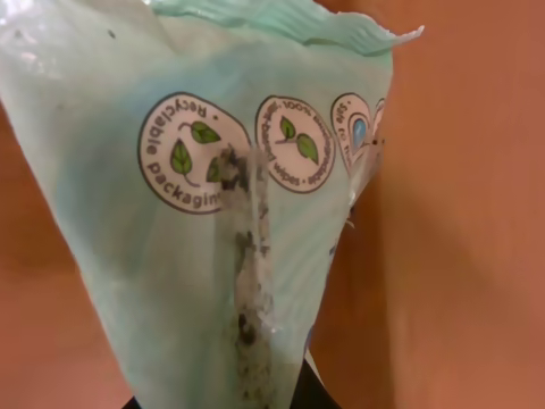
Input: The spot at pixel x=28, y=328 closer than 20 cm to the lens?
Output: Yes.
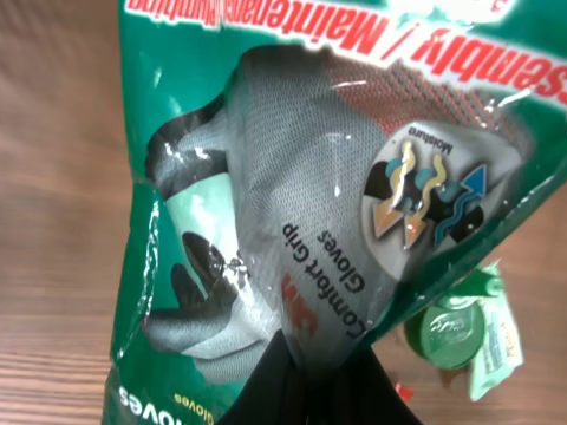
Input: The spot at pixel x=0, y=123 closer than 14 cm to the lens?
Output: No.
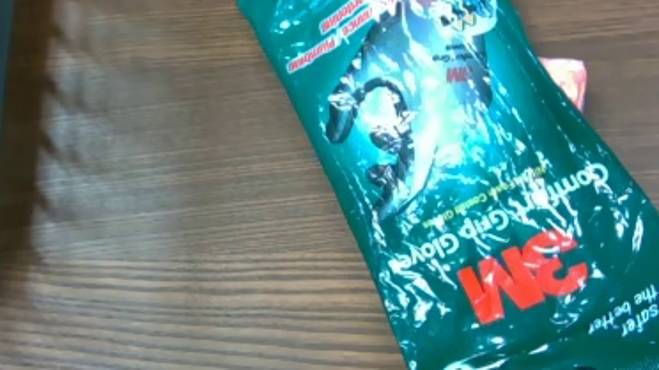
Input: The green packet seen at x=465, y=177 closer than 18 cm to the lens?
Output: No.
